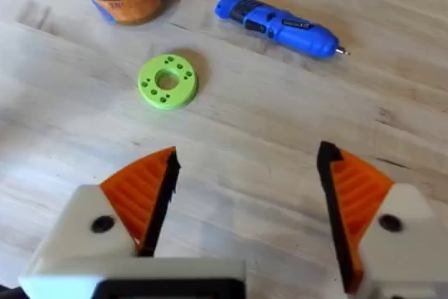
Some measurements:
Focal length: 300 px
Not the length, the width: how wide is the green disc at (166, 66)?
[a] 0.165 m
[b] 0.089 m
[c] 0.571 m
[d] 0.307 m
b
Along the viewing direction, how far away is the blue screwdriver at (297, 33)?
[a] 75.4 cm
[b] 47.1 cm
b
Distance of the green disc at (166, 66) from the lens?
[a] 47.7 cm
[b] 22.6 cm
a
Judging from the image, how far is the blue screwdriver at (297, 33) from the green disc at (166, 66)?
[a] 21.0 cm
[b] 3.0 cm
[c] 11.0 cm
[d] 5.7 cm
a
